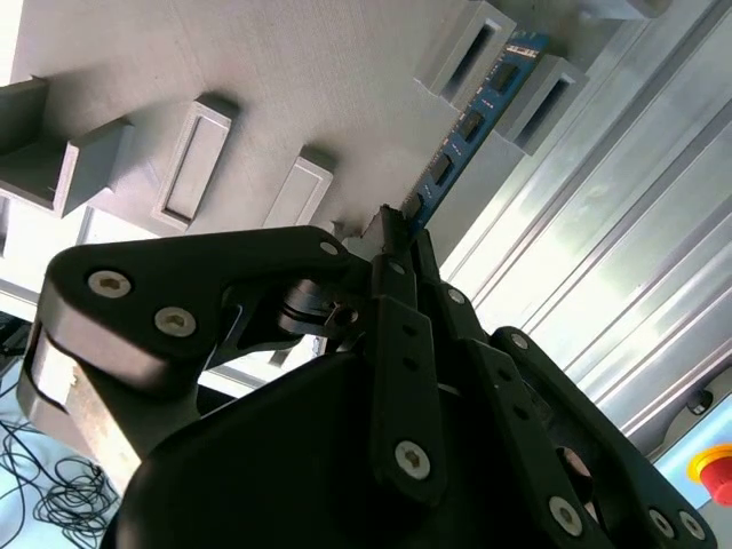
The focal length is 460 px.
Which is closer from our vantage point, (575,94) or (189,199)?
(575,94)

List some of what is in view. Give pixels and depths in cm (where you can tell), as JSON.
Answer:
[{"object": "red button", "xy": [716, 472]}, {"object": "grey fixture tray", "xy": [195, 164], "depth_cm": 19.4}]

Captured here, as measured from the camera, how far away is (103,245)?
0.268 feet

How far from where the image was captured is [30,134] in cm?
18.9

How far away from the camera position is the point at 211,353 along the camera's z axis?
77 mm

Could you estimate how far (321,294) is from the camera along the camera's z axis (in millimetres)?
112

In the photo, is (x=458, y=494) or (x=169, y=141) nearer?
(x=458, y=494)

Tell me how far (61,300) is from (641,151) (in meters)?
0.236

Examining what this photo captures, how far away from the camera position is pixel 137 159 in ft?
0.664

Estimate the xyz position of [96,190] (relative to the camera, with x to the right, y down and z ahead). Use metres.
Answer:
(-0.117, -0.035, 0.196)

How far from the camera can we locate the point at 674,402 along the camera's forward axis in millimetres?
294

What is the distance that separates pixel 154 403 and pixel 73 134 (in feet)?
0.574

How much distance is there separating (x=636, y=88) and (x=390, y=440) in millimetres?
204

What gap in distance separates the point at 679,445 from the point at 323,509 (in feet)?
0.990

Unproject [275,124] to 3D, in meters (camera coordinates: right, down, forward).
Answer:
(-0.039, -0.063, 0.195)

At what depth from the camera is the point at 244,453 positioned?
0.063 m

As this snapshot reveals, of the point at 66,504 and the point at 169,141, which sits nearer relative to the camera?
the point at 169,141

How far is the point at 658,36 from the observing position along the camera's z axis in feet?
0.616
